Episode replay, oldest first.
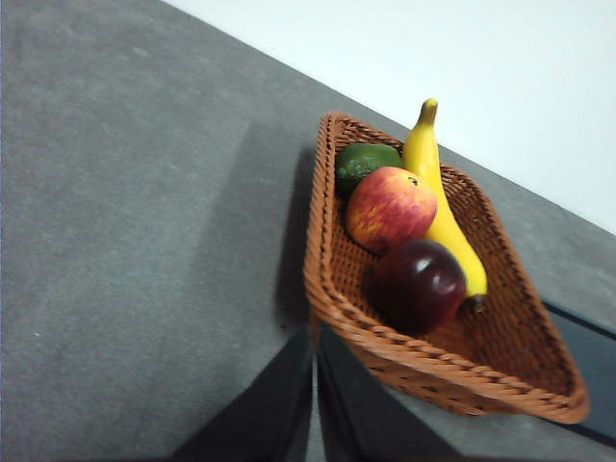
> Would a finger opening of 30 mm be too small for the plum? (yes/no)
Yes
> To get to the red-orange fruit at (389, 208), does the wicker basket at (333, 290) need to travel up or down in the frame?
up
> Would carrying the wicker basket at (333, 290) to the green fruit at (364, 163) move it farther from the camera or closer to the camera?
farther
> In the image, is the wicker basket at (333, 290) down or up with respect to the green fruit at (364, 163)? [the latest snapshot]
down
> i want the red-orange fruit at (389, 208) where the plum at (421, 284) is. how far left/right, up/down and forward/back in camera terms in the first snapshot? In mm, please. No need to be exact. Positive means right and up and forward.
[12, -52, -52]
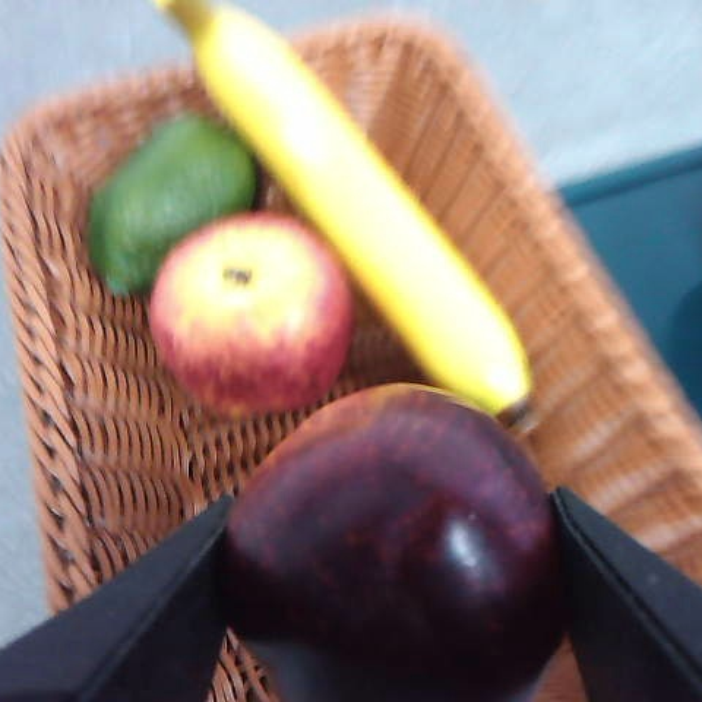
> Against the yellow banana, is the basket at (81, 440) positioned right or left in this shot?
left
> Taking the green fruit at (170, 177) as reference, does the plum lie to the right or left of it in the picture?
right
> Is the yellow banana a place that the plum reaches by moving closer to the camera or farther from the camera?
farther
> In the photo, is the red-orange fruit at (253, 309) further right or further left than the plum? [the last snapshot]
left
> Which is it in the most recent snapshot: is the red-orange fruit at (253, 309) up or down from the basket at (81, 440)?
up
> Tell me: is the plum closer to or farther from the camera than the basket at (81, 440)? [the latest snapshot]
closer
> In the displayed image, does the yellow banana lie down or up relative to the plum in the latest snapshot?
up
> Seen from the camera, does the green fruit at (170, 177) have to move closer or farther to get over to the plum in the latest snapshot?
closer
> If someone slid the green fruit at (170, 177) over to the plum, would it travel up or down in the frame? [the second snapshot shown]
down
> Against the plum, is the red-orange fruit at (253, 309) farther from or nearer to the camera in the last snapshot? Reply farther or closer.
farther
